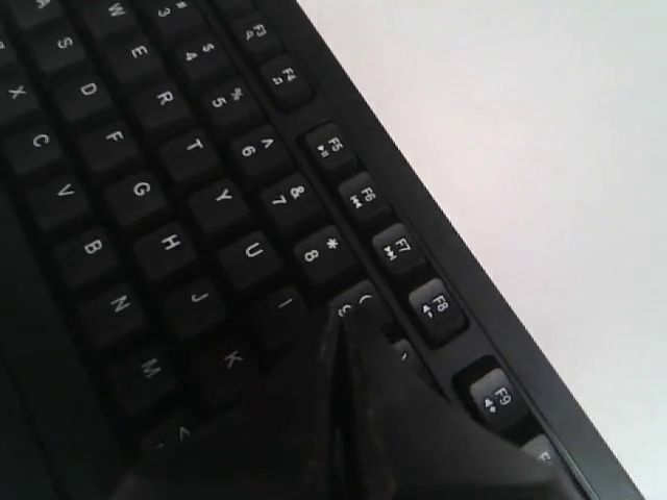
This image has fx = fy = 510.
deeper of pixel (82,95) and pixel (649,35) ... pixel (649,35)
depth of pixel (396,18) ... 20.4 cm
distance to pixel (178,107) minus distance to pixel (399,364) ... 6.9 cm
